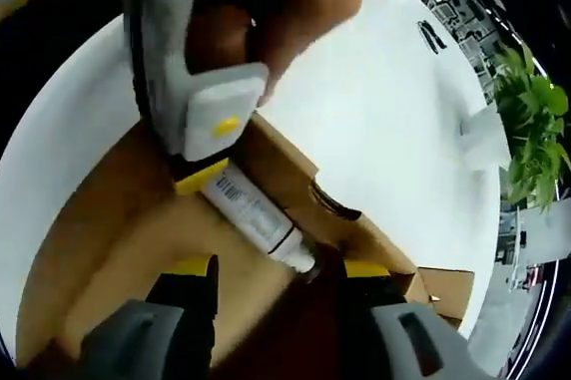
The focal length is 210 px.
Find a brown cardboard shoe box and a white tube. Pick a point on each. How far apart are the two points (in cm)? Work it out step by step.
Brown cardboard shoe box: at (124, 226), depth ≈ 12.5 cm
White tube: at (230, 191), depth ≈ 13.0 cm
Gap across the image ≈ 8.8 cm
Depth gap = 13.0 - 12.5 = 0.5 cm
Straight-line distance = √(gap across the image² + depth gap²) = √(8.8² + 0.5²) = 8.8 cm
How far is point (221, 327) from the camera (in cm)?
12.9
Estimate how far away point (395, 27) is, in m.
0.352
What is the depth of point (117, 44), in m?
0.155
